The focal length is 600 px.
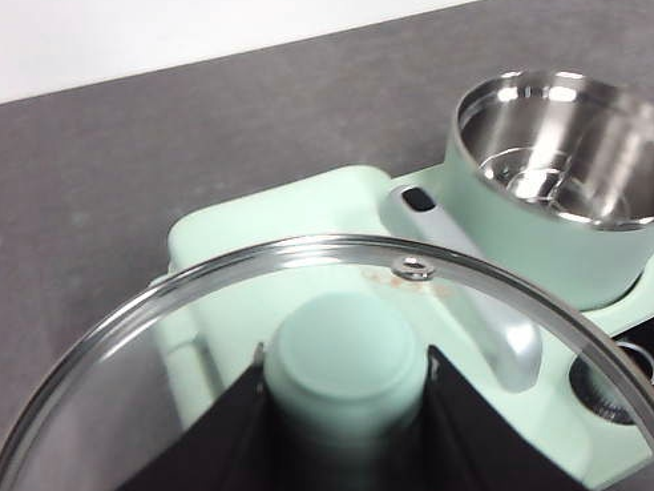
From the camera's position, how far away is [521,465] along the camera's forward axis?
0.079 metres

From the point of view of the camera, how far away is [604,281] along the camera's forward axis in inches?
14.92

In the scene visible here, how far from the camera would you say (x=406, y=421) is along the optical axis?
0.352ft

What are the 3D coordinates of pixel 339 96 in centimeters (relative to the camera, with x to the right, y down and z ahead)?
(1.4, -16.2, 65.1)

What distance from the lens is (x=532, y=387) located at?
316mm

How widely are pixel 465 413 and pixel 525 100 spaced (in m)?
0.396

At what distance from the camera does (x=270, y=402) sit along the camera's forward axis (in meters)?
0.103

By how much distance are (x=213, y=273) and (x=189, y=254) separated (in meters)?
0.205

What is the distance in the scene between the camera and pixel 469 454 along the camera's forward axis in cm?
8.1

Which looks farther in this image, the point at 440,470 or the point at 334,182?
the point at 334,182

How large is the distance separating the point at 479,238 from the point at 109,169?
35.4cm

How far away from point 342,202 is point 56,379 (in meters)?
0.282

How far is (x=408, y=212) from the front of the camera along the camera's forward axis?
0.367m

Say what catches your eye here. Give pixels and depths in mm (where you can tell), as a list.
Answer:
- glass lid (351,357)
- mint-green small steamer (572,188): 457 mm

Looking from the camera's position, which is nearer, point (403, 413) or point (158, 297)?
point (403, 413)

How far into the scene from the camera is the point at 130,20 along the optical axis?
2.060 feet

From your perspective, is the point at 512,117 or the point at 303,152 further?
the point at 303,152

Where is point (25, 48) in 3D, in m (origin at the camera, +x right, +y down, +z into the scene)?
(-0.296, -0.194, 0.601)
